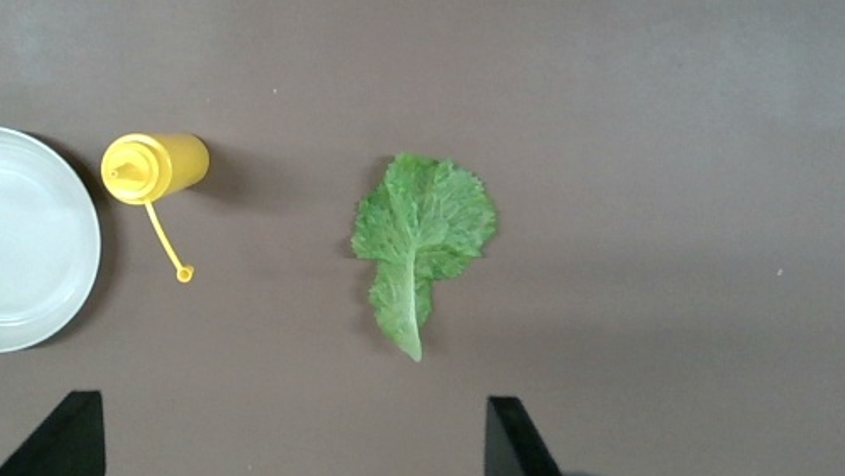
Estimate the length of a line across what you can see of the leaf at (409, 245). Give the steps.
Real size ≈ 14.2 cm
Edges: (374, 306), (458, 165)
Size in pixels = √((458 - 374)² + (306 - 165)²) = 164 px
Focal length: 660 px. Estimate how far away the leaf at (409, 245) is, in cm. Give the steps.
Distance = focal length × real size / size in pixels = 660 × 14.2 / 164 = 57.1 cm
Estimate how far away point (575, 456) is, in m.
0.60
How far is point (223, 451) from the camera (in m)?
0.60
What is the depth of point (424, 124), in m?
0.57
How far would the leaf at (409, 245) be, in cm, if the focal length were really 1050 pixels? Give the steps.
Distance = focal length × real size / size in pixels = 1050 × 14.2 / 164 = 90.9 cm
